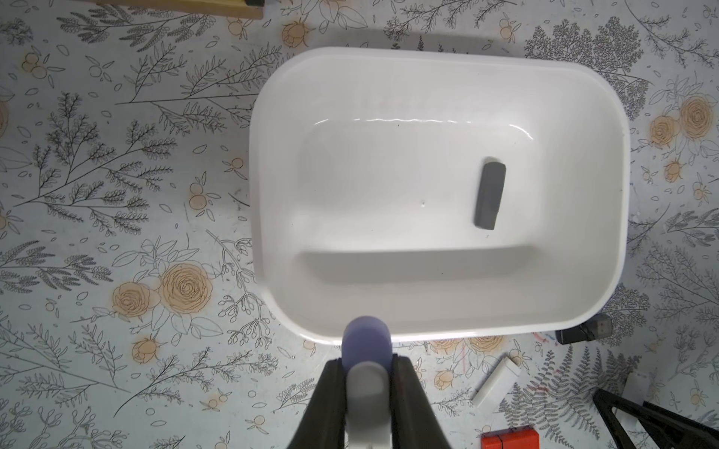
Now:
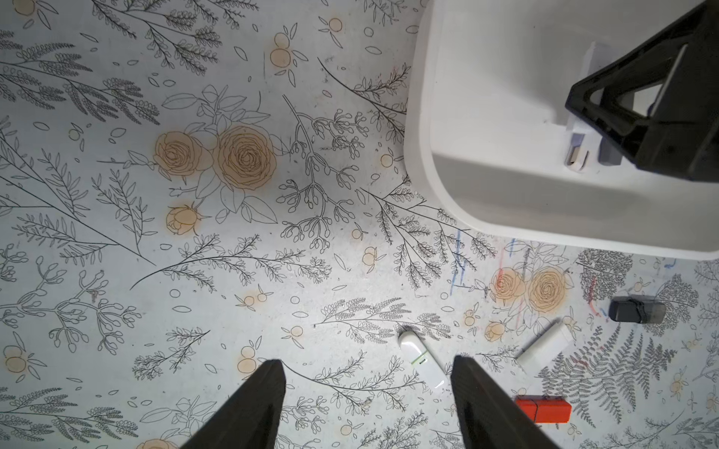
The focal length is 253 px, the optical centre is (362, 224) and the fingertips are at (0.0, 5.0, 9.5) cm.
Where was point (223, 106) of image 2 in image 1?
[159, 252]
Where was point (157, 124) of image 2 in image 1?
[111, 281]
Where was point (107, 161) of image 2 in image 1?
[78, 320]
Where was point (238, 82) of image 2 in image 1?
[168, 231]
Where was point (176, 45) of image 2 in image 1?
[114, 217]
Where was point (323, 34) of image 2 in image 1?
[229, 173]
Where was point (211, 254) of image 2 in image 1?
[173, 373]
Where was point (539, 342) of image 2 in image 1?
[489, 381]
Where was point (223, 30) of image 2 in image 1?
[148, 195]
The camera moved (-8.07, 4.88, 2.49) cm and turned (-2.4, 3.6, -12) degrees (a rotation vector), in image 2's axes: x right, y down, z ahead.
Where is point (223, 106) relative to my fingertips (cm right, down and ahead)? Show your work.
Match in image 1: (159, 252)
Lens distortion: small
Corrected for the turn = (159, 252) rotated by (2.4, -3.6, 12) degrees = (131, 196)
Disparity in x = 131 - 223 = -92 px
Pixels from centre = 131 - 362 = -231 px
Depth = (focal length * move right - pixels from centre * move ahead) / disparity = (253 * (-8.07) - (-231) * 2.49) / (-92) = (-2041.71 - (-575.19)) / (-92) = -1466.52 / (-92) = 15.9 cm
Right of the camera ~ -8.8 cm
Down from the camera ~ -7.0 cm
From the fingertips = (right, down, depth) - fingertips = (-8.8, -7.0, 15.9) - (0.0, 5.0, 9.5) = (-8.8, -12.0, 6.4) cm
Is that point where the fingertips would close? no
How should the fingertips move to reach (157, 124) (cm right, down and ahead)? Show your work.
Match in image 1: (111, 281)
Lens distortion: small, but non-square pixels can throw off triangulation
Depth by eye ~ 15.5 cm
Right of the camera ~ -12.6 cm
Down from the camera ~ -5.8 cm
From the fingertips = (right, down, depth) - fingertips = (-12.6, -5.8, 15.5) - (0.0, 5.0, 9.5) = (-12.6, -10.8, 6.0) cm
Is that point where the fingertips would close? no
